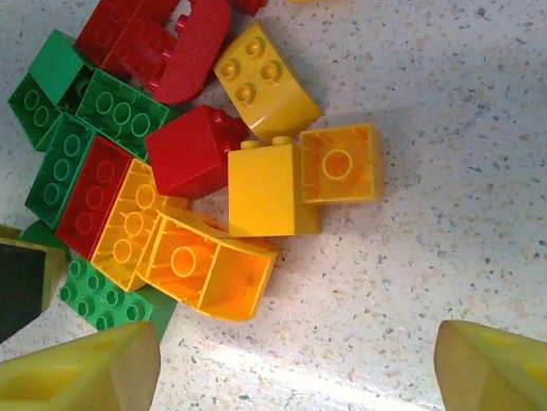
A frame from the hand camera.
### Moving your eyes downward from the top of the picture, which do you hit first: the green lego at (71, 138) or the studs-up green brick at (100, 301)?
the green lego

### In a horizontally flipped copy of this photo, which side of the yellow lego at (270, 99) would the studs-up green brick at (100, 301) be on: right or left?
right

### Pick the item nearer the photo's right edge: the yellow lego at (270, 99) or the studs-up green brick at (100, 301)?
the yellow lego

